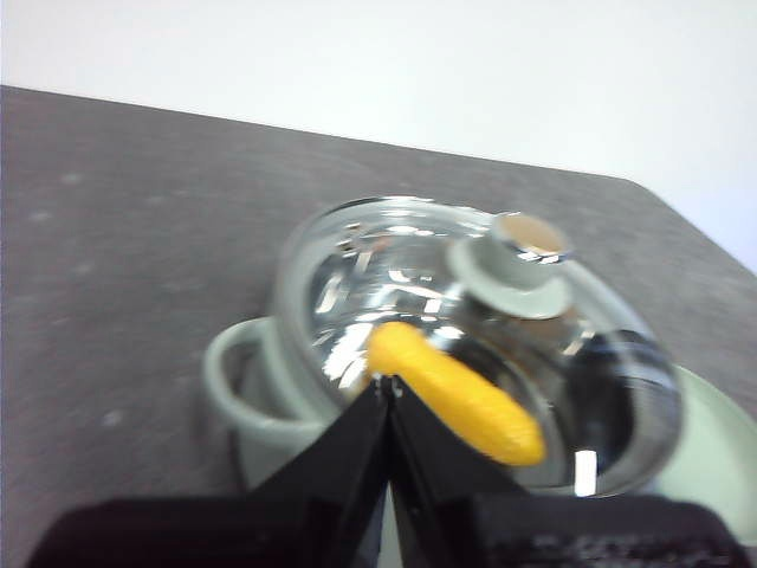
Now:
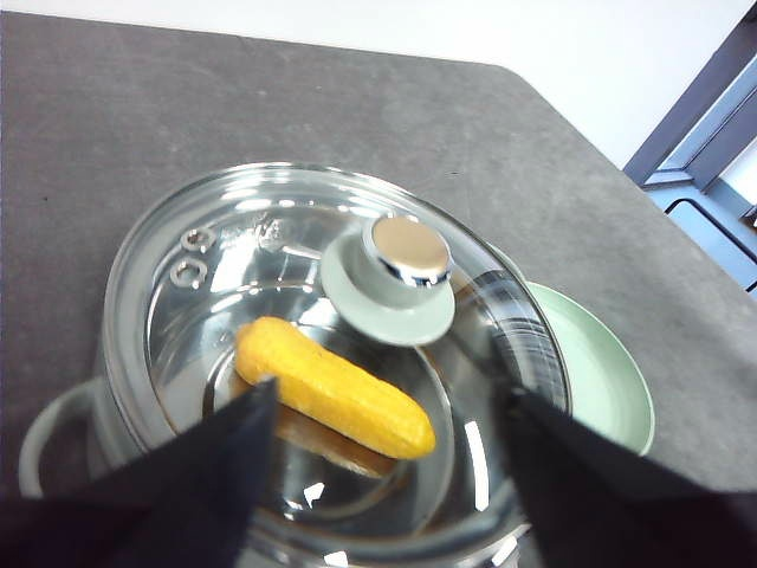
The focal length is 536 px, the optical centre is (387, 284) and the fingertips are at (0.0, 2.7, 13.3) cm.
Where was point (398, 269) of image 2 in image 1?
[521, 248]
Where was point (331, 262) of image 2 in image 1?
[464, 255]
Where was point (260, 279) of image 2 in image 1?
[396, 304]
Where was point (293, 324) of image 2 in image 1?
[419, 332]
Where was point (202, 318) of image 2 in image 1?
[349, 323]
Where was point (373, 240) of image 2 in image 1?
[500, 227]
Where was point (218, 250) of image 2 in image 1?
[365, 268]
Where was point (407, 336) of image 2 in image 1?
[524, 311]
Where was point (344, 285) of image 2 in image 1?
[474, 269]
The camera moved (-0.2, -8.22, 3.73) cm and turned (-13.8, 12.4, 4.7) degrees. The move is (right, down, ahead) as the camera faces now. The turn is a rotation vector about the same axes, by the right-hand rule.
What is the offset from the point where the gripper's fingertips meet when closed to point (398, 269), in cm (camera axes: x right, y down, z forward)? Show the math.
Same point in image 1: (521, 248)
Lens distortion: small
Corrected for the turn = (521, 248) rotated by (13.8, -12.4, -4.7) degrees = (397, 110)
Disparity in y = 110 − 269 = -159 px
Pixels from centre = 110 − 284 = -174 px
Depth = (focal length × move down − pixels from centre × move ahead) / disparity = (536 × (-8.22) − (-174) × 3.73) / (-159) = (-4405.92 − (-649.02)) / (-159) = -3756.9 / (-159) = 23.6 cm
Right of the camera = (x − centre x) × depth / focal length = (398 − 387) × 23.6 / 536 = 0.5 cm
Down from the camera = (y − centre y) × depth / focal length = (269 − 284) × 23.6 / 536 = -0.7 cm
From the fingertips = (right, down, depth) − fingertips = (0.5, -0.7, 23.6) − (0.0, 2.7, 13.3) = (0.5, -3.4, 10.3) cm
Between the fingers? no
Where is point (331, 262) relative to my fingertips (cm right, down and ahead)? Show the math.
Same point in image 1: (464, 255)
Lens distortion: small
Corrected for the turn = (464, 255) rotated by (13.8, -12.4, -4.7) degrees = (340, 120)
Disparity in y = 120 − 262 = -142 px
Pixels from centre = 120 − 284 = -164 px
Depth = (focal length × move down − pixels from centre × move ahead) / disparity = (536 × (-8.22) − (-164) × 3.73) / (-142) = (-4405.92 − (-611.72)) / (-142) = -3794.2 / (-142) = 26.7 cm
Right of the camera = (x − centre x) × depth / focal length = (331 − 387) × 26.7 / 536 = -2.8 cm
Down from the camera = (y − centre y) × depth / focal length = (262 − 284) × 26.7 / 536 = -1.1 cm
From the fingertips = (right, down, depth) − fingertips = (-2.8, -1.1, 26.7) − (0.0, 2.7, 13.3) = (-2.8, -3.8, 13.4) cm
Between the fingers? no
